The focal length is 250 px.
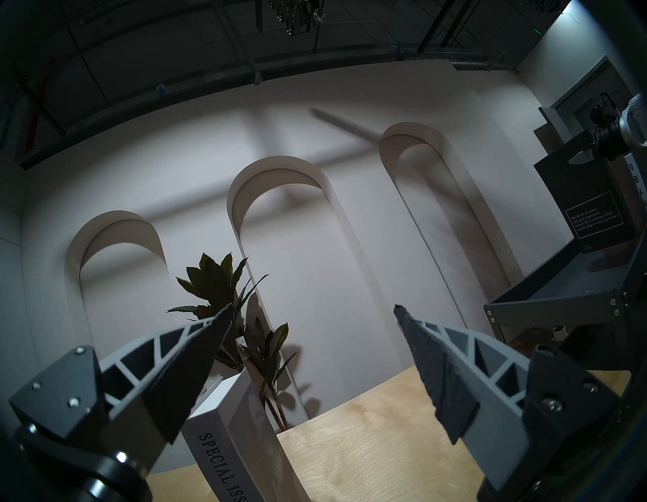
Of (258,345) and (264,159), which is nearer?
(258,345)

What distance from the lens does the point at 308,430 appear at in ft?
2.004

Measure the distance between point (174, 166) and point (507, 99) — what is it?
4121 mm

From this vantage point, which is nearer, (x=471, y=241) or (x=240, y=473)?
(x=240, y=473)

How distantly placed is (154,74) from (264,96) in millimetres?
2443

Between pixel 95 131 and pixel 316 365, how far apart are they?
8.799 feet

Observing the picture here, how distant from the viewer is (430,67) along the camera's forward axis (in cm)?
244.4

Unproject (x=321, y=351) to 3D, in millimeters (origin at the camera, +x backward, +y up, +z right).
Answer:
(-1730, -735, 30)

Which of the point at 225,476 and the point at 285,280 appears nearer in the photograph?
the point at 225,476

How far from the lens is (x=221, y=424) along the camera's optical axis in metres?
0.196

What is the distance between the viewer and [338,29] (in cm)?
349.8

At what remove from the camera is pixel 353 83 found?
218.7 cm

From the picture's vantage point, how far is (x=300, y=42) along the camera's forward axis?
352.2 centimetres

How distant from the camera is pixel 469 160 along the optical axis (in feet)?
6.979

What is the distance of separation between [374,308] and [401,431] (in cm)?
141.9

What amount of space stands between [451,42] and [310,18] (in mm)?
3922

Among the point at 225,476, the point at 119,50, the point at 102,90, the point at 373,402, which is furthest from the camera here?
the point at 102,90

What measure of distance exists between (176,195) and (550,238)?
3314 millimetres

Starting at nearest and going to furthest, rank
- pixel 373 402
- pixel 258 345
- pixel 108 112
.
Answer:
pixel 373 402
pixel 258 345
pixel 108 112

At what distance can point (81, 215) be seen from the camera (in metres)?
1.538

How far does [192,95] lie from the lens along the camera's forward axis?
197.0cm

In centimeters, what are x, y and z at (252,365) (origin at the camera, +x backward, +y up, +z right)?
(-138.6, -67.7, -37.6)

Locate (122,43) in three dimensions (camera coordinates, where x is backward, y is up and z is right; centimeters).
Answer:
(-229.7, 261.1, -246.1)
